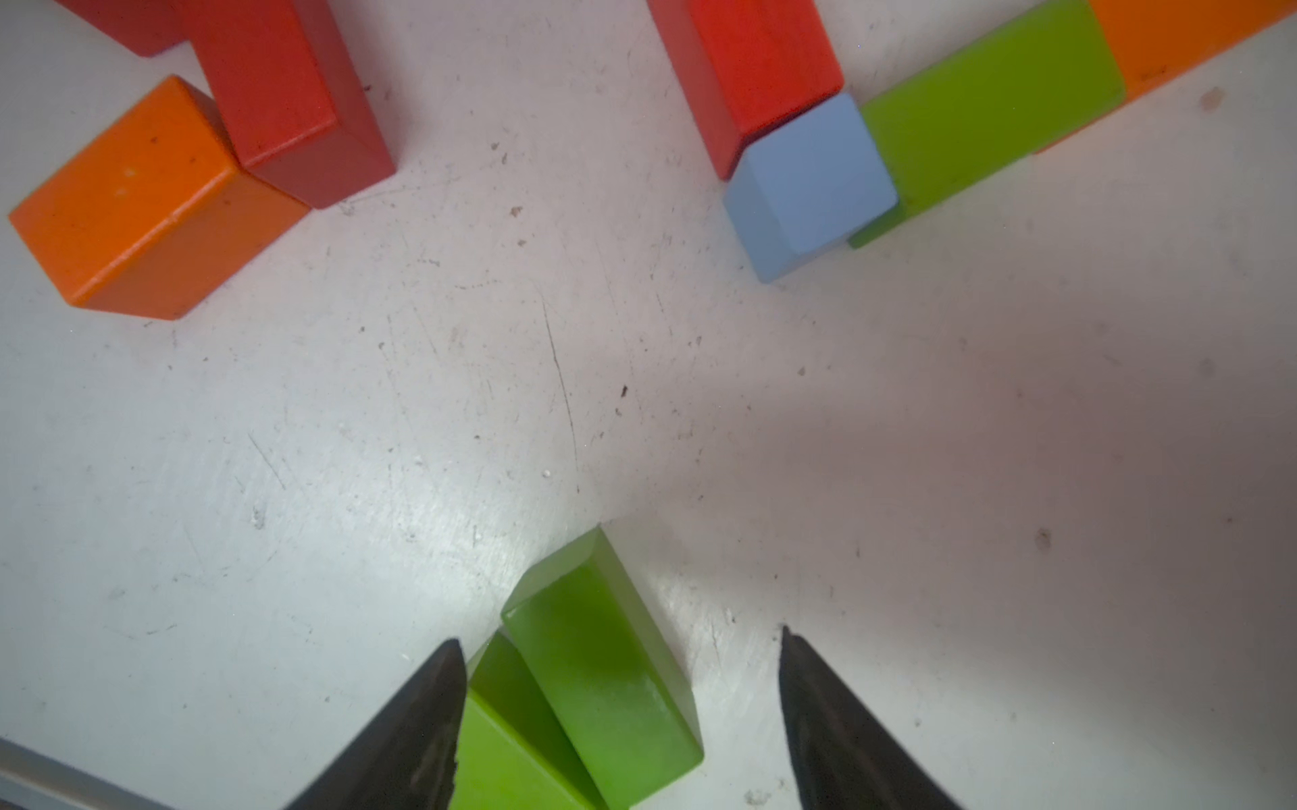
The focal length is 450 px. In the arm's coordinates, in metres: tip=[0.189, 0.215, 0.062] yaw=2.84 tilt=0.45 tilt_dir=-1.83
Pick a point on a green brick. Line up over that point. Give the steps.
Green brick: at (604, 673)
Going straight down, the gripper lands at: (635, 583)
Error right in the image ≈ -0.008 m
Error up in the image ≈ -0.019 m
Image right, in the arm's axes = (cos(yaw), sin(yaw)) = (cos(2.84), sin(2.84)) = (-0.955, 0.297)
Image up, in the arm's axes = (-sin(yaw), cos(yaw)) = (-0.297, -0.955)
Move = error right · image right + error up · image up = -0.008 · (-0.955, 0.297) + (-0.019) · (-0.297, -0.955) = (0.013, 0.016) m
New position = tip + move = (0.189, 0.215) + (0.013, 0.016) = (0.202, 0.231) m
Length of the move = √(0.013² + 0.016²) = 0.021 m
Lined up before the move (within 0.02 m)? 0.021 ≥ 0.02, so no
